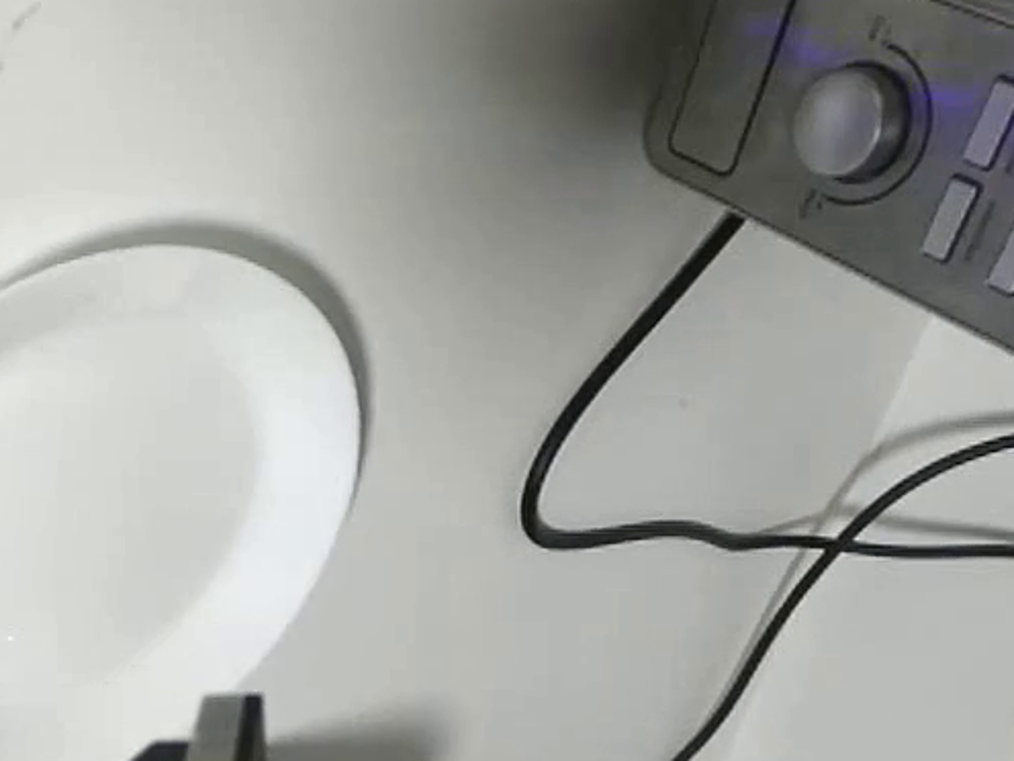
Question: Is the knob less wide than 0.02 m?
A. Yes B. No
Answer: B. No

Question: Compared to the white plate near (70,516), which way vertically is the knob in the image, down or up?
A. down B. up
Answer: B. up

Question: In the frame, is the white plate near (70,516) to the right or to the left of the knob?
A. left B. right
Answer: A. left

